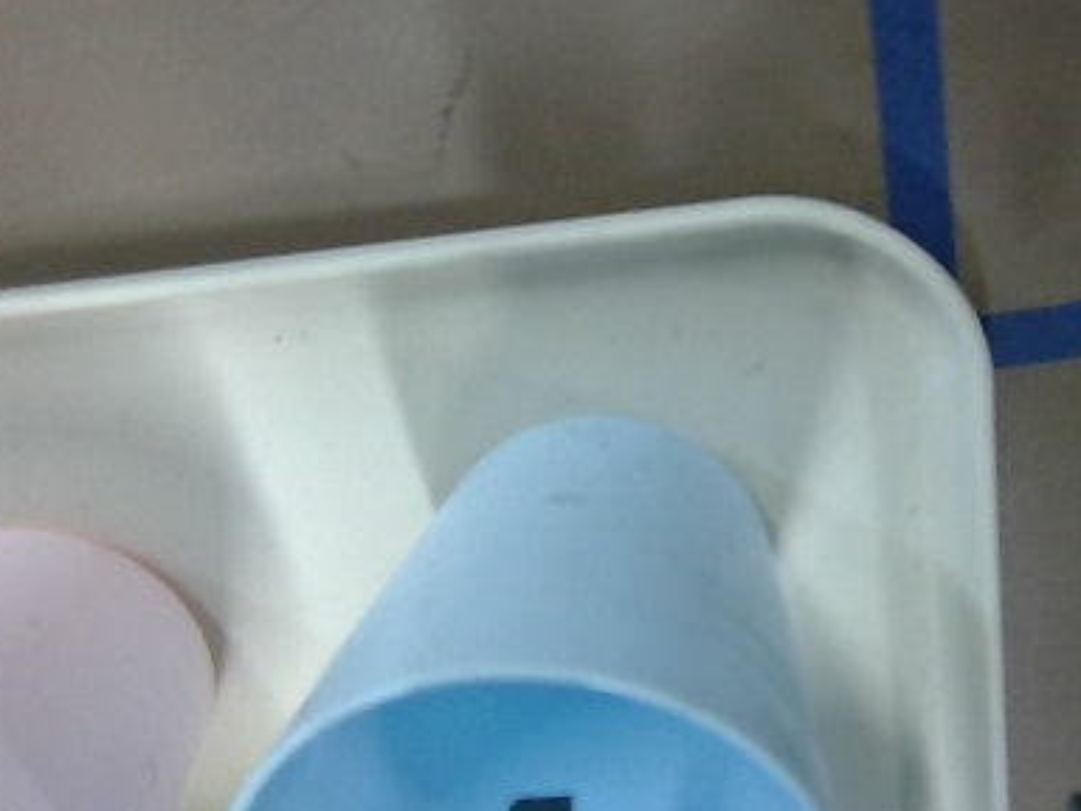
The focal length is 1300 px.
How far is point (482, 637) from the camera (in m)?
0.154
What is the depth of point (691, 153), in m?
0.204
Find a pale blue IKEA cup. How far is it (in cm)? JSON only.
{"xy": [584, 635], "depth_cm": 15.5}
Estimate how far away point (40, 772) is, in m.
0.182
